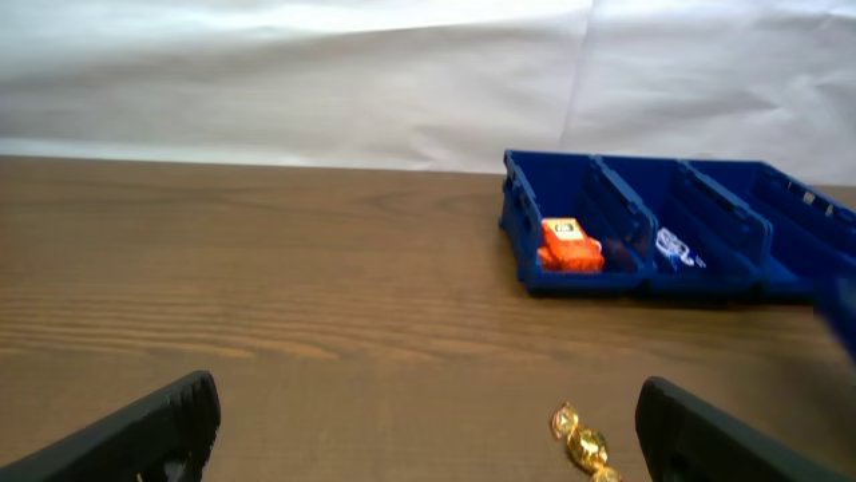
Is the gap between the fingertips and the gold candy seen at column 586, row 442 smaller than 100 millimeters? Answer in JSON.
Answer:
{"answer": false}
